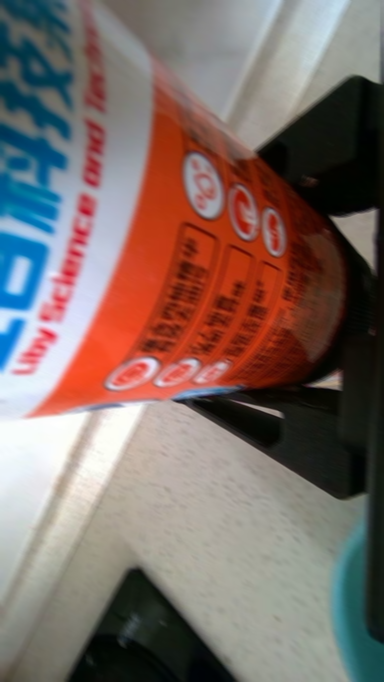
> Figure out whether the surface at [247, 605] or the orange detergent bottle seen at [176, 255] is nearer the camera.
the orange detergent bottle seen at [176, 255]
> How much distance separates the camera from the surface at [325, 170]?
Roughly 7.8 centimetres.
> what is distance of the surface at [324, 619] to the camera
The camera is 19.6 centimetres from the surface at [324, 619].
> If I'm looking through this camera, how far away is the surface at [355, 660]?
13.2 centimetres.
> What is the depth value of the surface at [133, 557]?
Maybe 27.8 centimetres.
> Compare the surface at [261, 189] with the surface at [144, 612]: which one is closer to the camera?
The surface at [261, 189] is nearer.
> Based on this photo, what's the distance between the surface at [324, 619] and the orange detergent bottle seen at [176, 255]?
approx 23.9 centimetres
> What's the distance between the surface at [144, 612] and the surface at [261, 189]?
About 31.0 centimetres apart.
